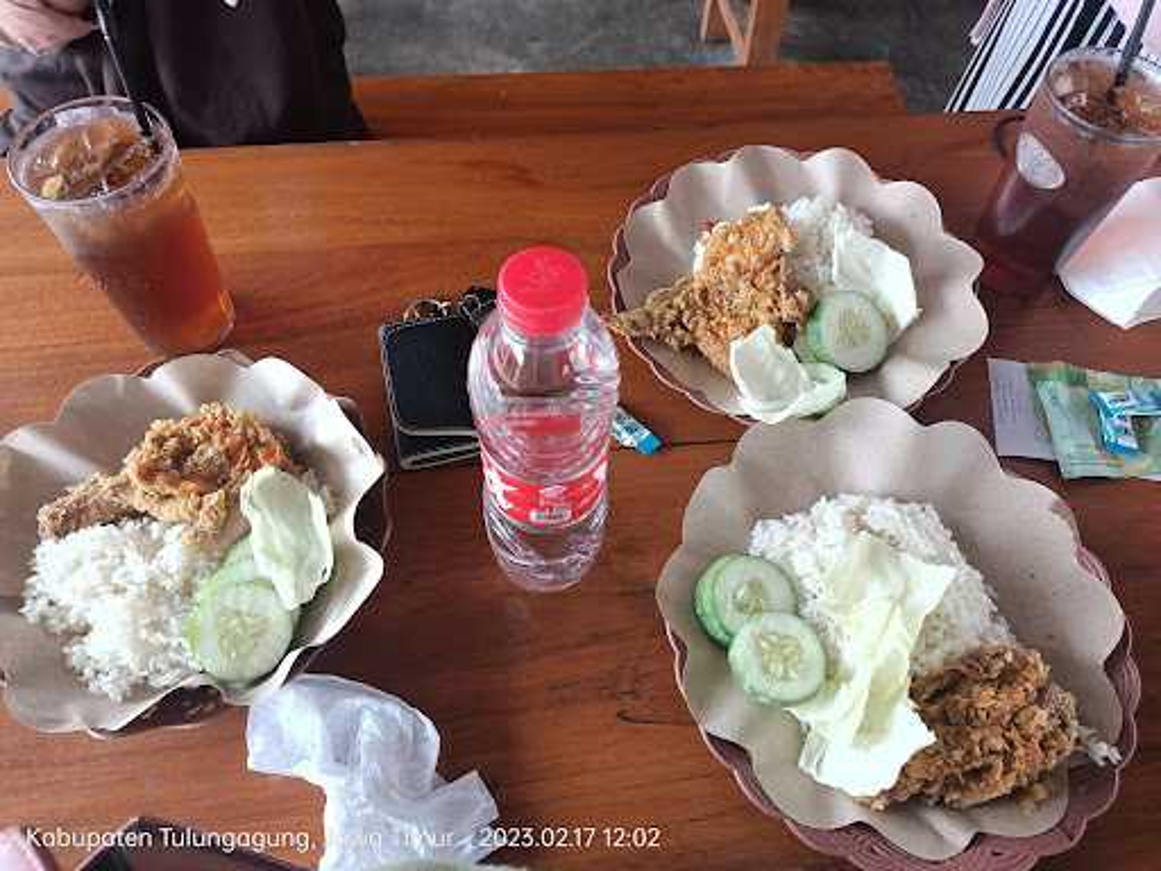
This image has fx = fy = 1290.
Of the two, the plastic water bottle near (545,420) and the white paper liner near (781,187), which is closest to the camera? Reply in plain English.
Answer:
the plastic water bottle
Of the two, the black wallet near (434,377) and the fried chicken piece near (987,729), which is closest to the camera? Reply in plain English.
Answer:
the fried chicken piece
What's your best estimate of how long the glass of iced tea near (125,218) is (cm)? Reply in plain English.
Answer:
Roughly 14.6 centimetres at its longest.
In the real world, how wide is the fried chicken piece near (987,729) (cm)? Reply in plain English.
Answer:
I'd put it at 6.8 centimetres.
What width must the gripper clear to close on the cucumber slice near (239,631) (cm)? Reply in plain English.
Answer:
Best guess: 4.6 centimetres.
